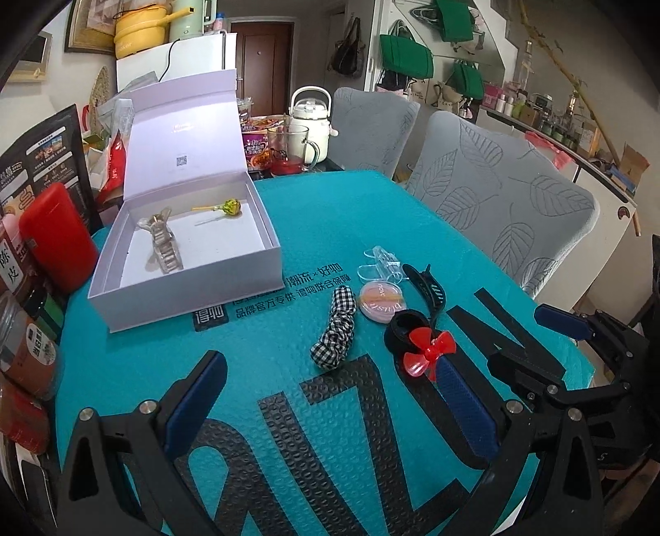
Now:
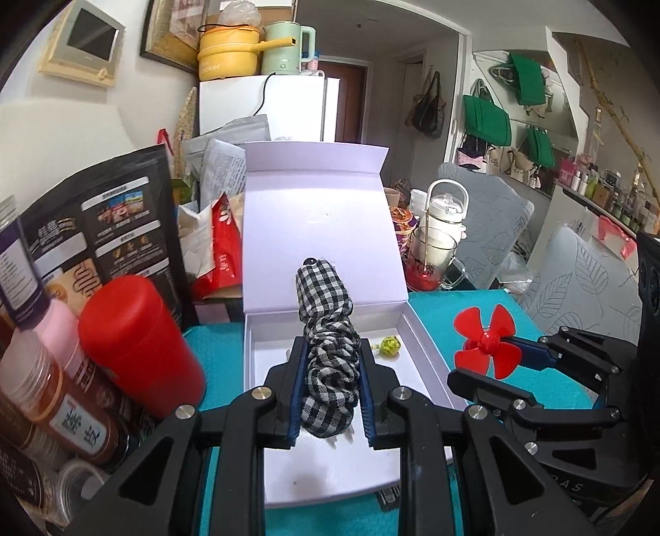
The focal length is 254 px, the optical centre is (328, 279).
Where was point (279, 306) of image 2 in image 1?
[146, 190]
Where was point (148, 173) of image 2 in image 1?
[65, 124]
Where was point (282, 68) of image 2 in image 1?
[185, 34]
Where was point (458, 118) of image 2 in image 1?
[375, 56]
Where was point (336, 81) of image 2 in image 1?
[234, 34]
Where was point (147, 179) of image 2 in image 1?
[64, 128]
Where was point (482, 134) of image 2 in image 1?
[400, 68]
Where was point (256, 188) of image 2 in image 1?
[140, 121]
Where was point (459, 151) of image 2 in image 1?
[378, 86]
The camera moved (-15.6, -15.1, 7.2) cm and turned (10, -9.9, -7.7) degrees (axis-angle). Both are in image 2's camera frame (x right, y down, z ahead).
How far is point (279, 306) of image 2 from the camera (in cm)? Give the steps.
Match in image 1: (146, 190)
Lens distortion: too large to triangulate
Estimated depth ~ 30.7 cm
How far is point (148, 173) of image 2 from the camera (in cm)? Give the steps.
Match in image 1: (65, 124)
Lens distortion: too large to triangulate
Estimated depth ~ 21.5 cm
